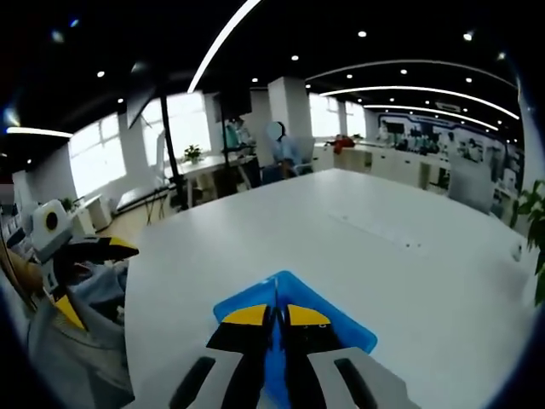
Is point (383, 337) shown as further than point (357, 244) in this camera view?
No

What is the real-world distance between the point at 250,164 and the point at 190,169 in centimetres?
86.7

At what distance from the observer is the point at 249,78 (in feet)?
10.75

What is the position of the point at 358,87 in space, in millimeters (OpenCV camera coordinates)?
(2327, -3663, 3660)

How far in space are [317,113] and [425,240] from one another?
5404 millimetres

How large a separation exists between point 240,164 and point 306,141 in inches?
37.61

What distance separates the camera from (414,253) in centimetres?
31.4

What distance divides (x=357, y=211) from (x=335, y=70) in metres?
4.06

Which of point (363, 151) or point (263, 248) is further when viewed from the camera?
point (363, 151)

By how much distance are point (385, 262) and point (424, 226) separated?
24.4 cm

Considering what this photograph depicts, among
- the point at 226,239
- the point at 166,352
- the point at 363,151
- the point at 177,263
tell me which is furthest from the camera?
the point at 363,151

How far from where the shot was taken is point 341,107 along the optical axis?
506.5 cm

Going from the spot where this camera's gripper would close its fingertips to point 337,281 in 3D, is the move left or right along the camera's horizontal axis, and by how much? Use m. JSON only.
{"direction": "right", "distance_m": 0.107}

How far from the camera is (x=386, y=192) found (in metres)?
0.67

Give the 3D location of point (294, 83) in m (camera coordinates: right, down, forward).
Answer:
(0.419, -2.925, 3.118)

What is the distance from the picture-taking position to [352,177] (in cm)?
89.6

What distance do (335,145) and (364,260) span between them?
2.93 meters

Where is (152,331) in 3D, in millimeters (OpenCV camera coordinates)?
(-205, 188, 203)

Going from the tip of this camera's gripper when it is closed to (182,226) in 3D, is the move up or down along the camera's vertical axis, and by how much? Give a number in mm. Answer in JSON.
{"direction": "up", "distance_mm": 34}

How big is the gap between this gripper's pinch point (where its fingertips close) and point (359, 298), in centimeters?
19.5

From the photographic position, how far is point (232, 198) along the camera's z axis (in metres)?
0.74

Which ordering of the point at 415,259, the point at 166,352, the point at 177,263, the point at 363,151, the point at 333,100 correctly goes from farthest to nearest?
the point at 333,100 > the point at 363,151 > the point at 177,263 > the point at 415,259 > the point at 166,352

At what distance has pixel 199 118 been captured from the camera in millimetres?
3568

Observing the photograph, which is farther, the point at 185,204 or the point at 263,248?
the point at 185,204

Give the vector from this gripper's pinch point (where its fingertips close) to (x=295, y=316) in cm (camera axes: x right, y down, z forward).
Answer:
(0.7, -0.9, -3.9)

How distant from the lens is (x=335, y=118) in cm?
505.3

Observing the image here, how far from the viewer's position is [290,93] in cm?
316.1
